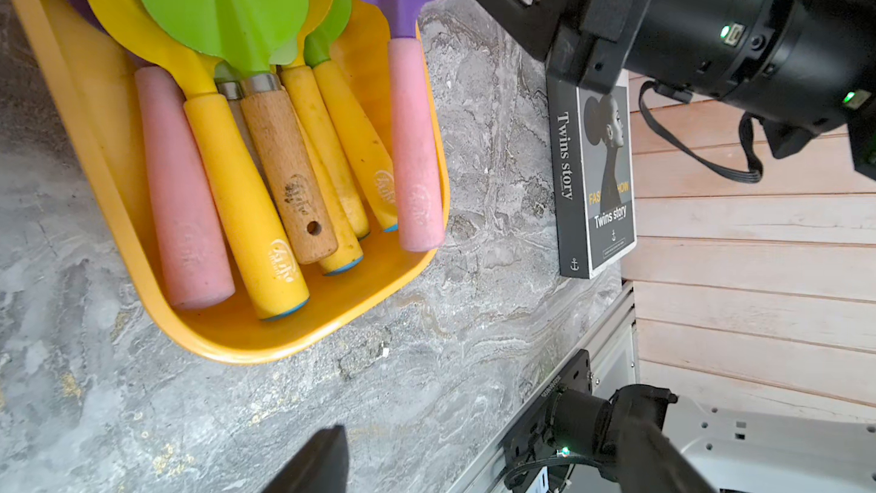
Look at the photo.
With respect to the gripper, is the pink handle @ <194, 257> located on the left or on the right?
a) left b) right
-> a) left
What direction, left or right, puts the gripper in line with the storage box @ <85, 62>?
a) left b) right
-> a) left
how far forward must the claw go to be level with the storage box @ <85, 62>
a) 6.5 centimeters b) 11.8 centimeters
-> b) 11.8 centimeters
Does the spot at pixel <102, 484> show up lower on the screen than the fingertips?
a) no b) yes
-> b) yes
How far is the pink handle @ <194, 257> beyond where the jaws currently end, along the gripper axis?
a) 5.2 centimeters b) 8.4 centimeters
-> b) 8.4 centimeters
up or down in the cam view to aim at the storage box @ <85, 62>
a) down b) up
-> b) up
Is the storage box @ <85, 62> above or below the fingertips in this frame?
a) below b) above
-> b) above
